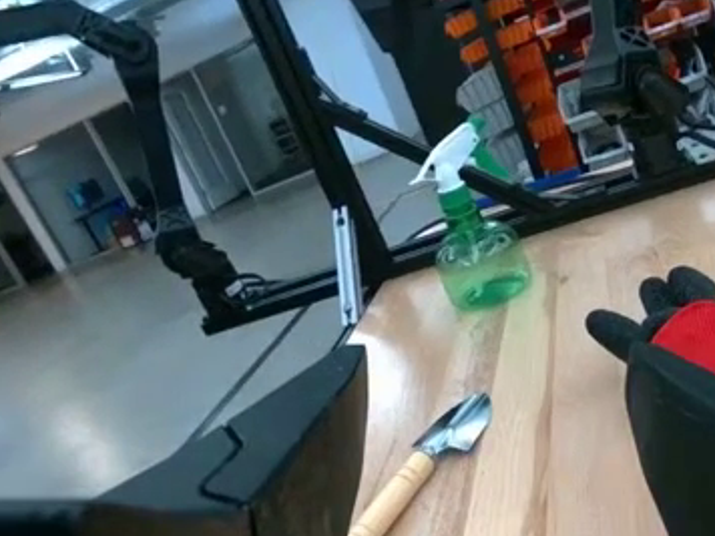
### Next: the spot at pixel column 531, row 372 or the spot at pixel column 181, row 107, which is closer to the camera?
Looks like the spot at pixel column 531, row 372.

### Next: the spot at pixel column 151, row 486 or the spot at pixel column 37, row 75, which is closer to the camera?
Looks like the spot at pixel column 151, row 486.

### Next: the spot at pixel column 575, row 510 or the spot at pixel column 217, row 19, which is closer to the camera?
Looks like the spot at pixel column 575, row 510.

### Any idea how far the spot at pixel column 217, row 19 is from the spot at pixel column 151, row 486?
Roughly 17.7 ft in a straight line.

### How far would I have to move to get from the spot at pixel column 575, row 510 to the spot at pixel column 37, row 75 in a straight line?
About 17.9 ft.

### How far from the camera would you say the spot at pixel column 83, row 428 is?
10.3 ft or so.

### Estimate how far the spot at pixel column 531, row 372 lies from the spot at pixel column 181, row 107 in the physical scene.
About 16.1 ft.

